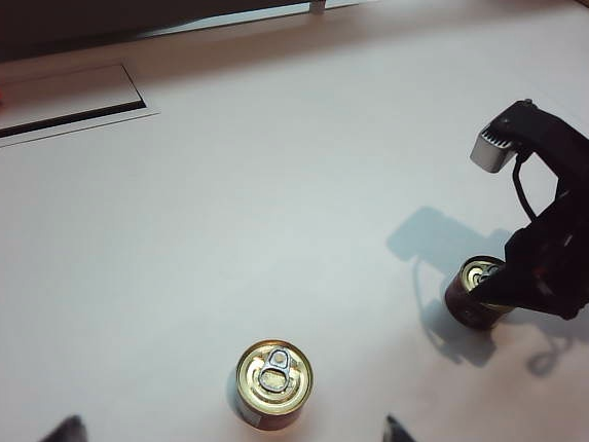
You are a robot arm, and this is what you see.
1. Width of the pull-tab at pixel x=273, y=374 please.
0.7 inches
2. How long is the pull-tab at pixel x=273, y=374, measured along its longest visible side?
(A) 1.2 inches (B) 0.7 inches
A
